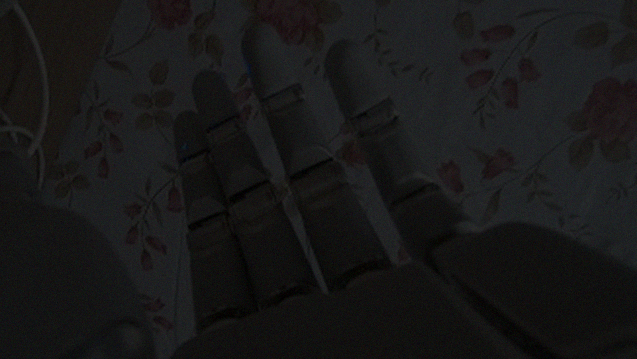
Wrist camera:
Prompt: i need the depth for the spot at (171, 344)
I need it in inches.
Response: 17.7 in

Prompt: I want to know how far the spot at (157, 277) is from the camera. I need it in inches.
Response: 17.4 in

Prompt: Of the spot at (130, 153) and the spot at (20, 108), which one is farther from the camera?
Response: the spot at (130, 153)

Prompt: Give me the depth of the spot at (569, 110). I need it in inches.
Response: 15.9 in

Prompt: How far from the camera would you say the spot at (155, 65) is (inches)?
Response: 16.7 in

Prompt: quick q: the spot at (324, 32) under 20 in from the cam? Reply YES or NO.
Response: YES

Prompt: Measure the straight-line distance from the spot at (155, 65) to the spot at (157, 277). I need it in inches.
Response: 8.1 in

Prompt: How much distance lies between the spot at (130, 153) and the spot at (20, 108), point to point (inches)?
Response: 4.5 in

